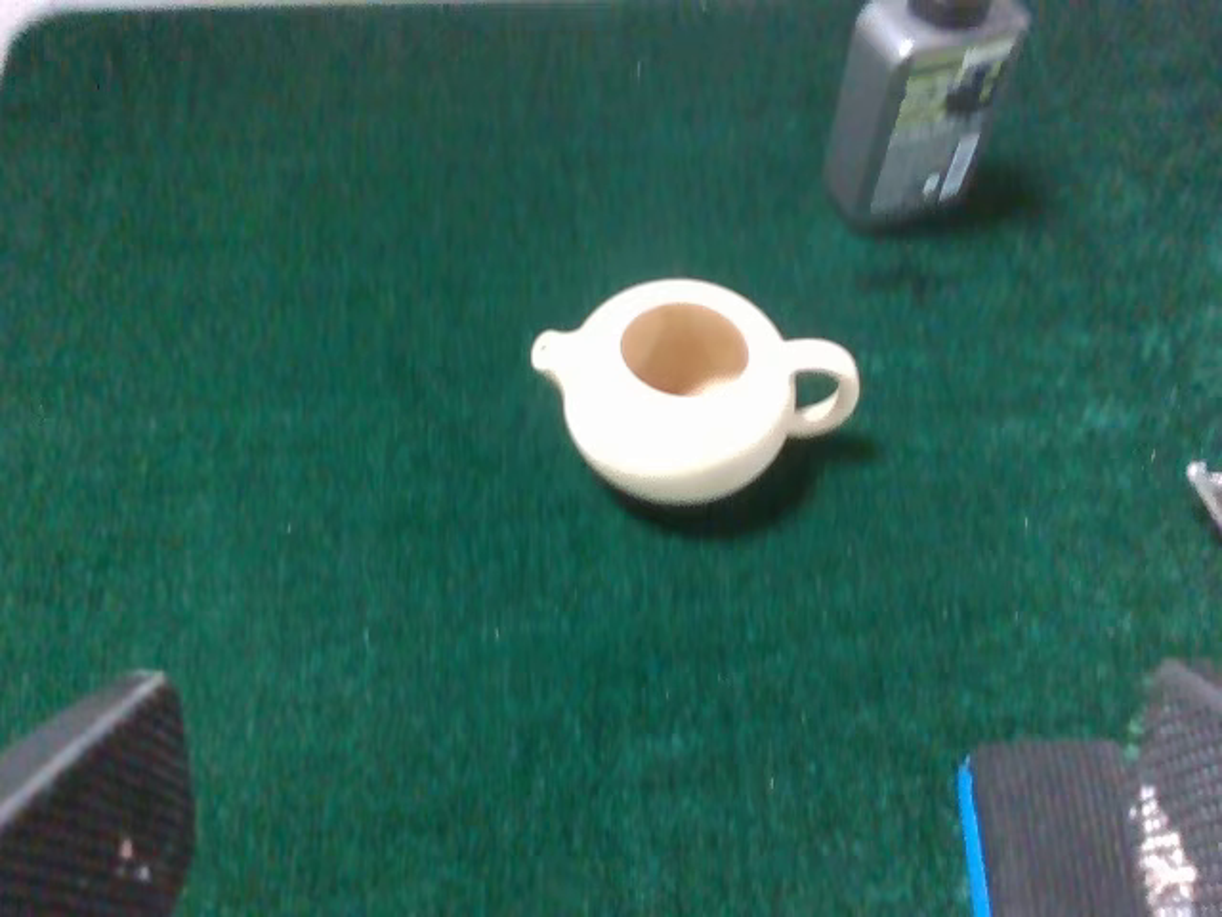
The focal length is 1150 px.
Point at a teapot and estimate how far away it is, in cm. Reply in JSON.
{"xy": [678, 394], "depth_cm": 44.2}
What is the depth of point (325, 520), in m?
0.430
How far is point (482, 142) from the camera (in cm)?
55.6
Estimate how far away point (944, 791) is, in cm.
37.2
